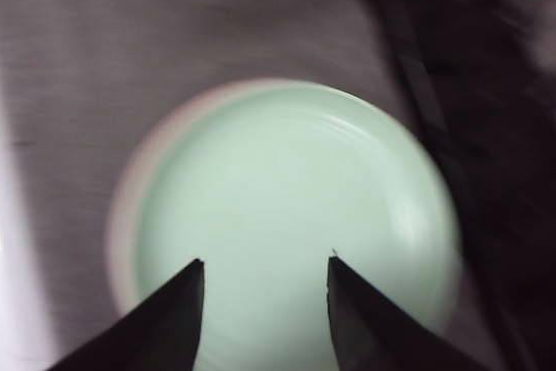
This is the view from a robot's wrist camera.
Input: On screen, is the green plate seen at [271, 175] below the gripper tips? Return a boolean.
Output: false
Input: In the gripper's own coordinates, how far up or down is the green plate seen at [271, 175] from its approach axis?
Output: down 49 millimeters
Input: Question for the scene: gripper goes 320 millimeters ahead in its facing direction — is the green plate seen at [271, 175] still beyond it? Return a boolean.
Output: false
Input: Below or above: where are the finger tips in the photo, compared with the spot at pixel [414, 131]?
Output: below
